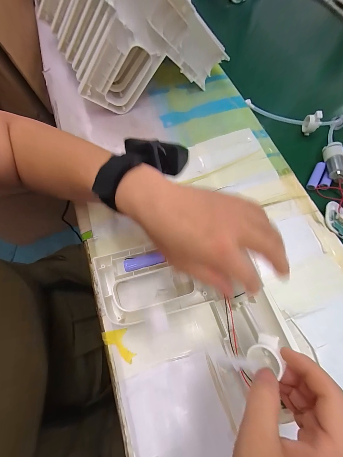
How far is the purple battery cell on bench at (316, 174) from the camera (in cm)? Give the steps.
Edges: (322, 162), (310, 190)
True size ≈ 5.2 cm
Apparent size = sqrt((322 - 310)^2 + (190 - 162)^2) = 30 px
Focal length ≈ 190 px
Depth = focal length * true size / apparent size = 190 * 5.2 / 30 = 32.9 cm
